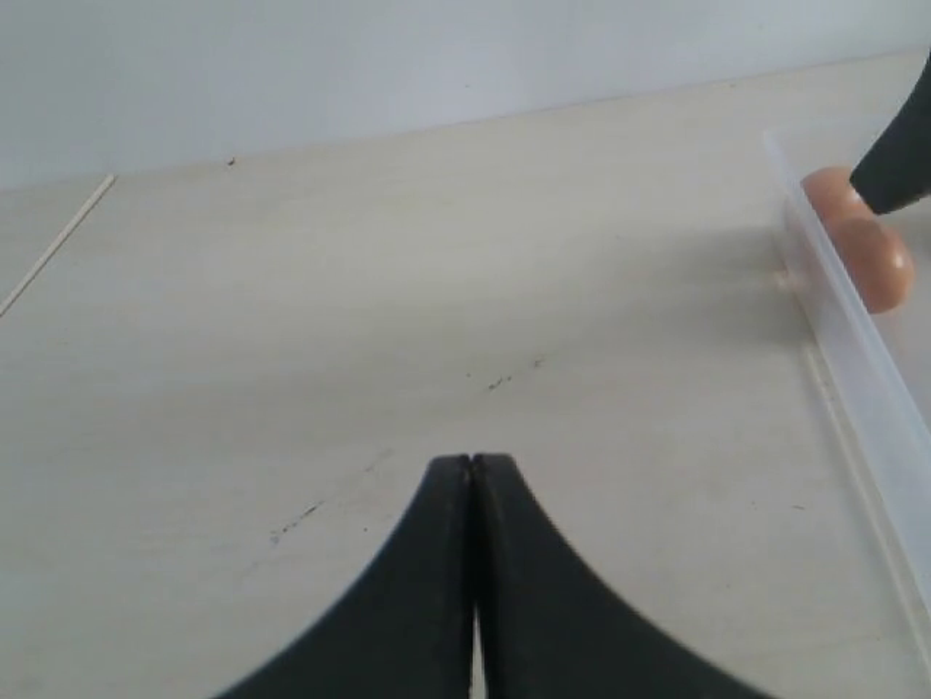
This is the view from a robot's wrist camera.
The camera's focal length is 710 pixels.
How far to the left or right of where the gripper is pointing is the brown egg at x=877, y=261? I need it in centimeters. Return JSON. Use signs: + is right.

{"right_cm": 20.1}

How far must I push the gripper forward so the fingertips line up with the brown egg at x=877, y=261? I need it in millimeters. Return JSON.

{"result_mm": 240}

